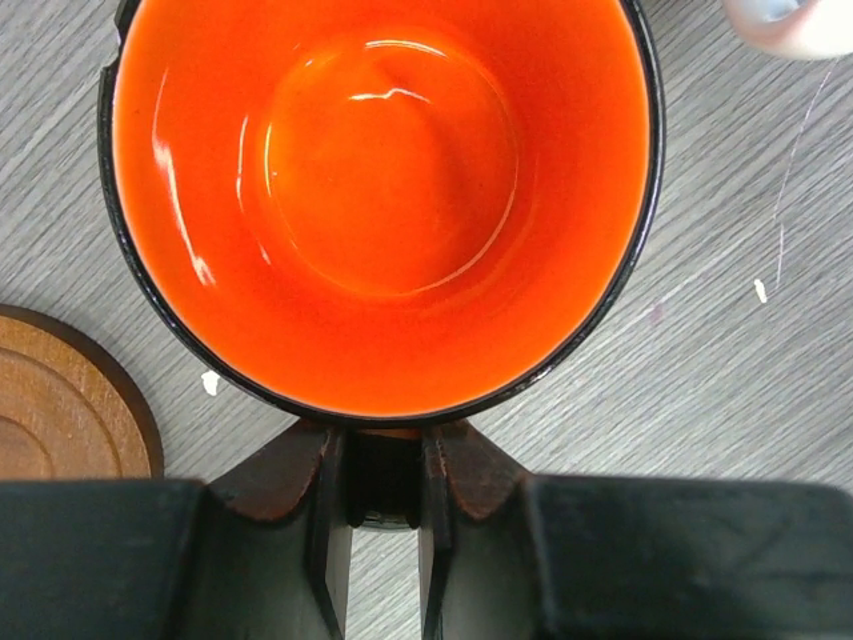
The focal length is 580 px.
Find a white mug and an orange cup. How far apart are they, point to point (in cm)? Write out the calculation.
White mug: at (805, 30), depth ≈ 10.1 cm
Orange cup: at (381, 159), depth ≈ 12.9 cm
Difference across the image ≈ 7.7 cm
Depth difference = 12.9 − 10.1 = 2.8 cm
Straight-line distance = √(difference across the image² + depth difference²) = √(7.7² + 2.8²) = 8.2 cm
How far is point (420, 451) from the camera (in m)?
0.106
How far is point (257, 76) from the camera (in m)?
0.116
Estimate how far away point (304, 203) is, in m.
0.130
